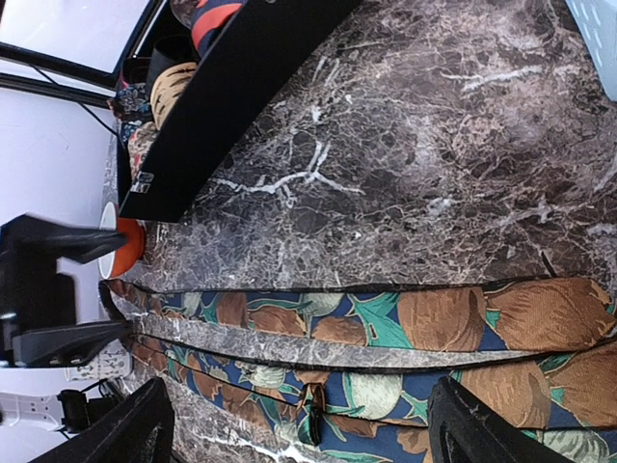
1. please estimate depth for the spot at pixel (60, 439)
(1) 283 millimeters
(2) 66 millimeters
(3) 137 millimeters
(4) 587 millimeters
4
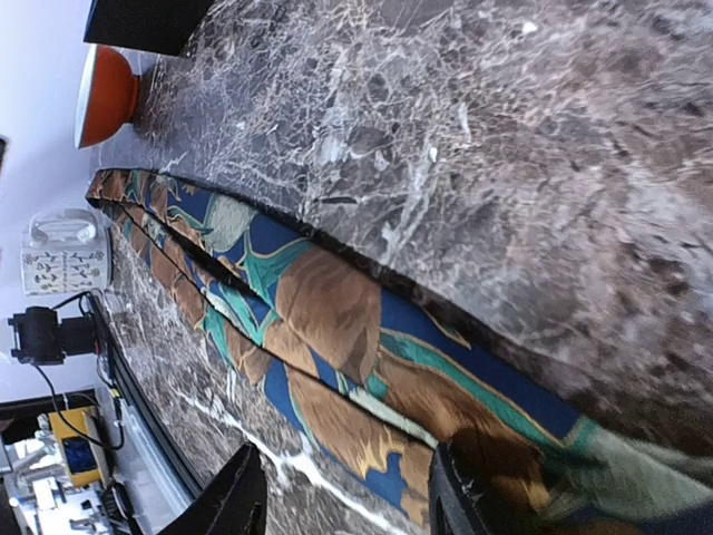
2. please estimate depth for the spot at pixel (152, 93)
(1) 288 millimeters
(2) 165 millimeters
1
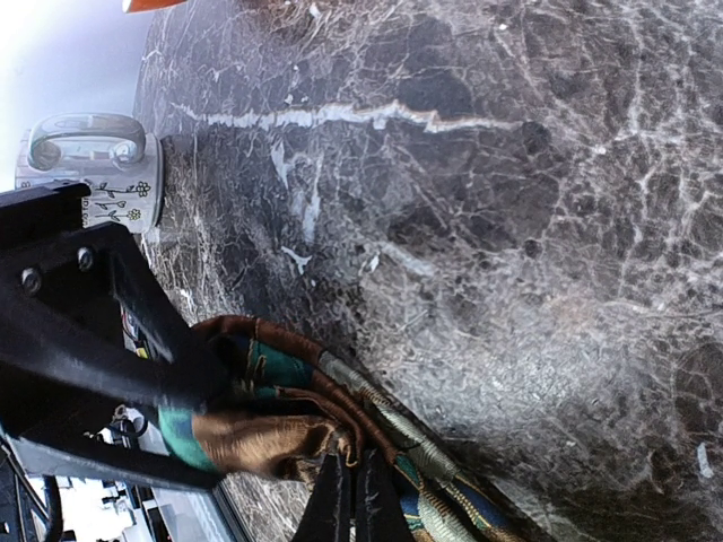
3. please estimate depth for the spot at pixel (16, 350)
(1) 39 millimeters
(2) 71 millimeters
2
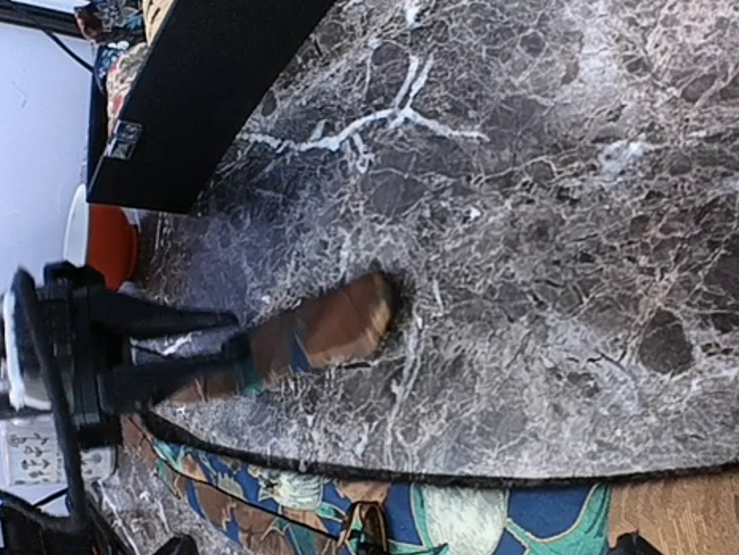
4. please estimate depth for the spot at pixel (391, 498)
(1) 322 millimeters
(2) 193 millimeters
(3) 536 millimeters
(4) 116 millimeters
2
